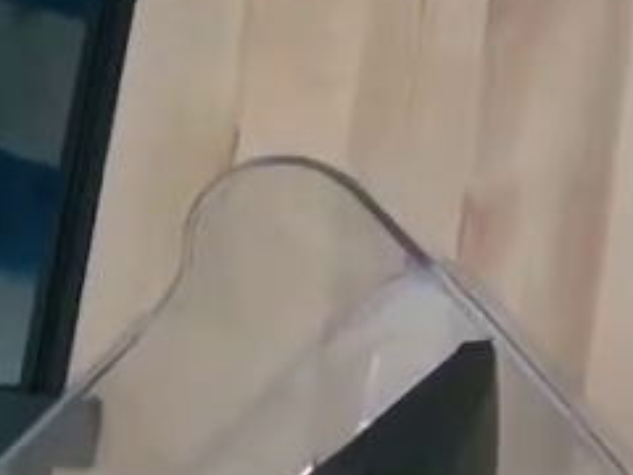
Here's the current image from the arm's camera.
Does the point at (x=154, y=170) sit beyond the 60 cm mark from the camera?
No.
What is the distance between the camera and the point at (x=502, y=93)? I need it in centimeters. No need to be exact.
Approx. 30 cm.
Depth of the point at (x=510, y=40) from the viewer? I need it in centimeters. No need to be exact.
Approx. 30 cm.
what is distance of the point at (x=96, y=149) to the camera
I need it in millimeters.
Approx. 367 mm.
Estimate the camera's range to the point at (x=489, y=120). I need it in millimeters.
Approx. 297 mm.
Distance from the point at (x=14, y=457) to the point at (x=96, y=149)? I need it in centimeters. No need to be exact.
Approx. 12 cm.
